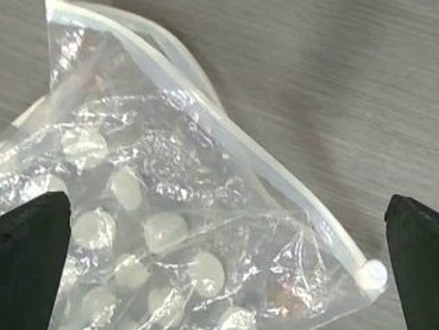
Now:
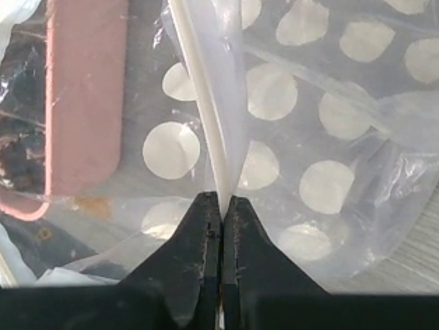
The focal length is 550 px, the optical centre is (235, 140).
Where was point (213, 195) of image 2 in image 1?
moved
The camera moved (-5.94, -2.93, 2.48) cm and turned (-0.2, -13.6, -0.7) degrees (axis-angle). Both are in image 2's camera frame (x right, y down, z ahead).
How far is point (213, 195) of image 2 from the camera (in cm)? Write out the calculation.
Same point in image 1: it moved, so can't triangulate
Depth ≈ 13.8 cm
